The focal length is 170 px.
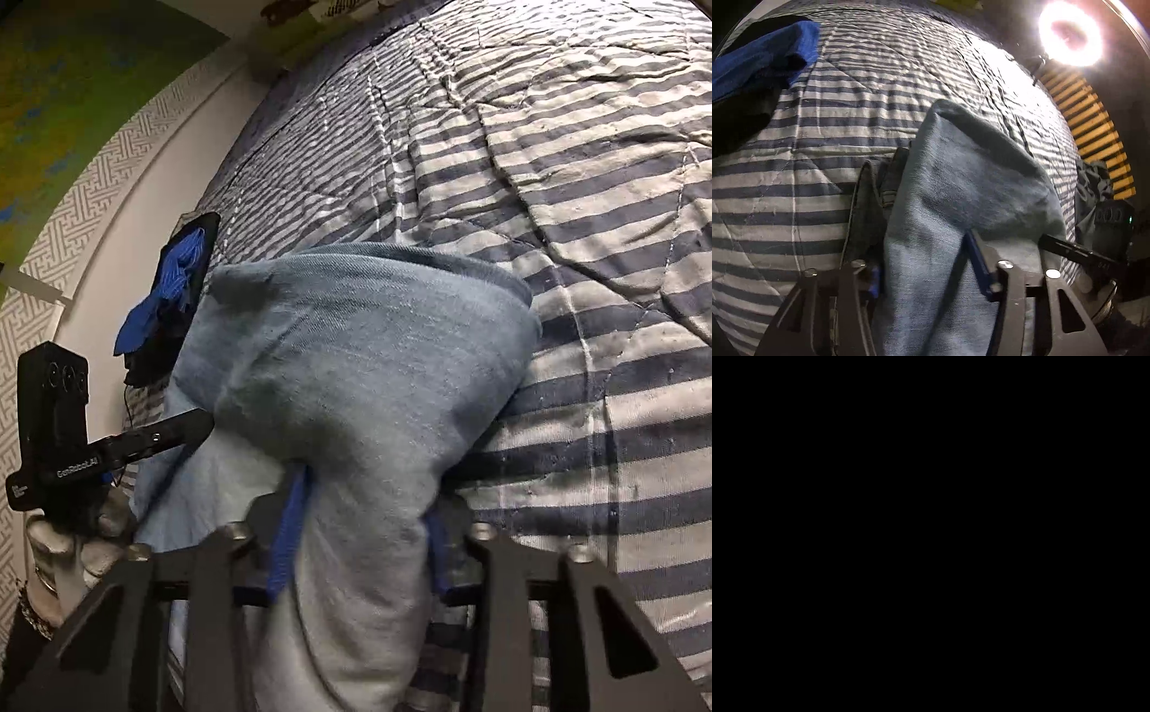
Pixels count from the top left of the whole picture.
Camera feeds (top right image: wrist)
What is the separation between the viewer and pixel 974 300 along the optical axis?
102mm

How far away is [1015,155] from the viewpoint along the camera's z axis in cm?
14.5

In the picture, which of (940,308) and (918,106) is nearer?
(940,308)

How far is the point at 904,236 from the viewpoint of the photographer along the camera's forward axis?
9.0 centimetres

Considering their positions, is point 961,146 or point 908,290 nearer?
point 908,290

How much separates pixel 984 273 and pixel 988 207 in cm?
6.4

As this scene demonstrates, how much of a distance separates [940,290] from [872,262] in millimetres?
51

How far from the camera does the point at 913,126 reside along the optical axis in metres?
0.174

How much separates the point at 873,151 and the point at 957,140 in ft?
0.244

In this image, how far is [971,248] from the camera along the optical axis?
0.097 meters

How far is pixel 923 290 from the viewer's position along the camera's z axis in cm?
8.7

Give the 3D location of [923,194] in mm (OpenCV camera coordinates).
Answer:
(-4, 5, 101)

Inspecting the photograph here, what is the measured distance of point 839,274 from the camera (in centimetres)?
6.4

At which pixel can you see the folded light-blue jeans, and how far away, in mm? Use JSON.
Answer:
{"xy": [958, 192], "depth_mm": 115}

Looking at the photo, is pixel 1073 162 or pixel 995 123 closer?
pixel 995 123

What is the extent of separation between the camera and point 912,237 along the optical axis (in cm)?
9.1

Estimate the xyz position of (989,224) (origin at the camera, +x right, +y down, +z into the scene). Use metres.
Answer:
(0.048, 0.032, 0.128)

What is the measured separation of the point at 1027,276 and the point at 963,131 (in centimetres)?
11.4
